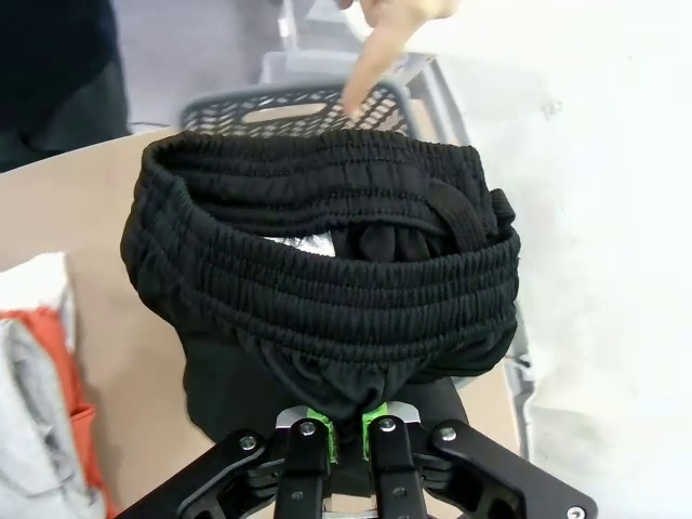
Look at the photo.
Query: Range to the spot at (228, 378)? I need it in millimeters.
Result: It's 125 millimeters away.
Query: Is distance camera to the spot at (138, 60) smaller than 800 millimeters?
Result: no
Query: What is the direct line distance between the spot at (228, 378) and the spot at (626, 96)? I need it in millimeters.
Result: approx 1450 millimeters
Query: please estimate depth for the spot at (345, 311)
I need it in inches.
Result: Approximately 4.1 inches.
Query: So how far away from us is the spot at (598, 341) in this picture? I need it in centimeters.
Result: Its depth is about 134.2 centimeters.
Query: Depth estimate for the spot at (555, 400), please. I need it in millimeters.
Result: Maybe 1584 millimeters.
